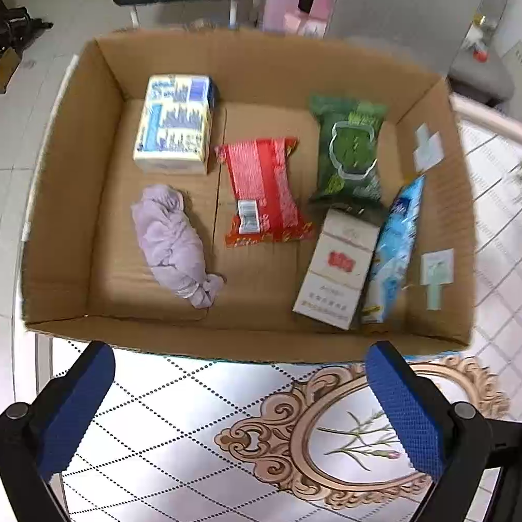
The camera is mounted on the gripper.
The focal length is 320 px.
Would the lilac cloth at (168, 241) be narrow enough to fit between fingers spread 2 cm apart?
Nope.
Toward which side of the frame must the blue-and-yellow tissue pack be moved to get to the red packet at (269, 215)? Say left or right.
right
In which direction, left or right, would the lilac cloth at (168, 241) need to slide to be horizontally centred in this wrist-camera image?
right
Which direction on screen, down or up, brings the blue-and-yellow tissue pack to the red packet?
down
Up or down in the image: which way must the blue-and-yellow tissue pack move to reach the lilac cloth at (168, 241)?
down
